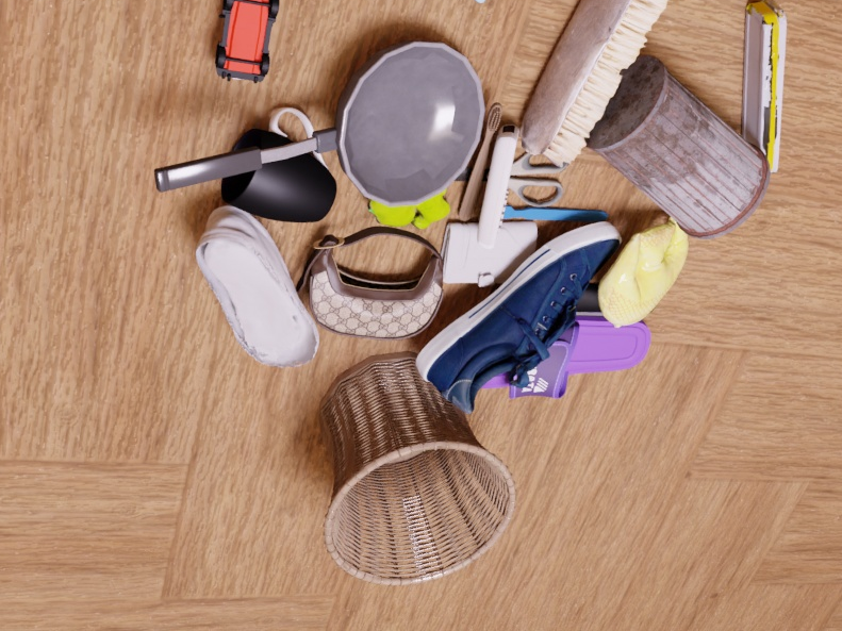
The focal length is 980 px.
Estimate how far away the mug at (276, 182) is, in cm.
102.1
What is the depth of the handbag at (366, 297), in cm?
112.6
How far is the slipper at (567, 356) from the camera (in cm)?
126.2
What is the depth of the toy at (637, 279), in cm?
121.4
